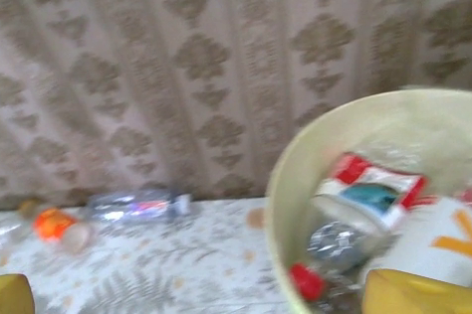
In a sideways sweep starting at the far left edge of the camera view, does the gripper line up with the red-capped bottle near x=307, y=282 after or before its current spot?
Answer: after
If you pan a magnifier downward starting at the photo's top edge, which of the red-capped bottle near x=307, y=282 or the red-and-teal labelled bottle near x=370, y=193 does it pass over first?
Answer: the red-and-teal labelled bottle
